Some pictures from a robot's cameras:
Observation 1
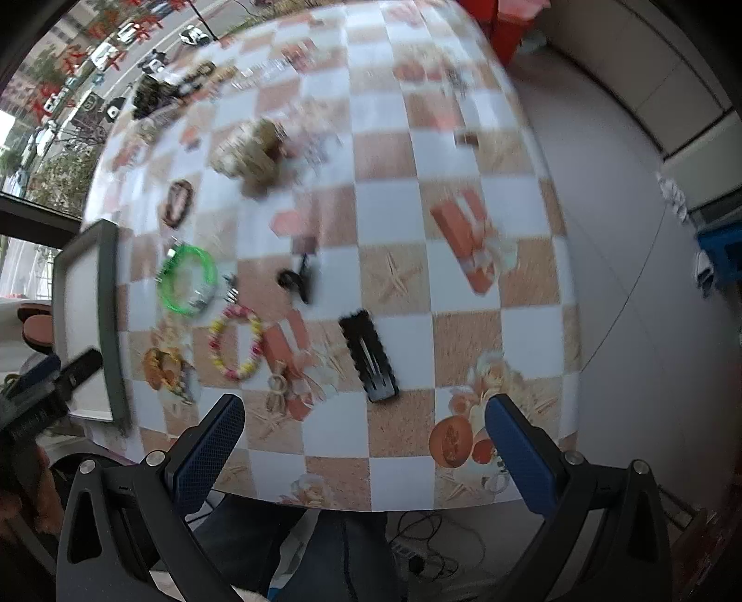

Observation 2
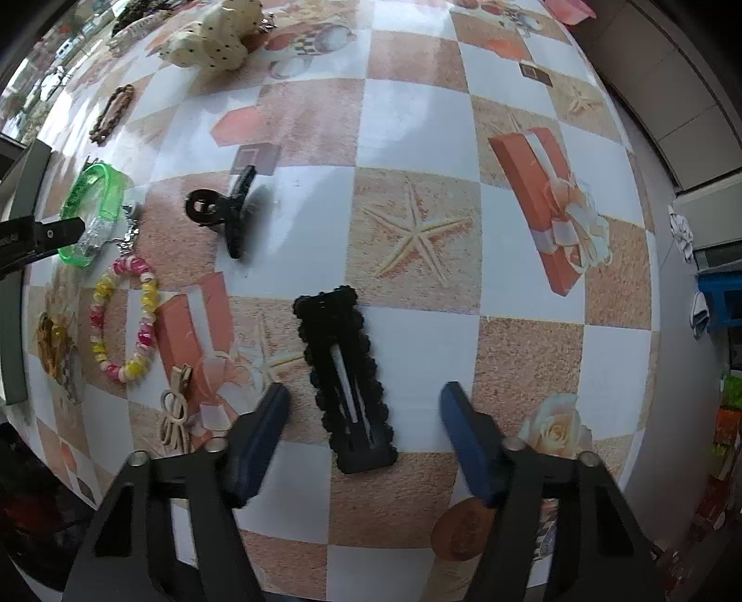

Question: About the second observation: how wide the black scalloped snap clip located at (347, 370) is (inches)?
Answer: 1.1

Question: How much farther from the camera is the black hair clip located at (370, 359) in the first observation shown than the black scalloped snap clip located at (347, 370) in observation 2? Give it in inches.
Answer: 5.2

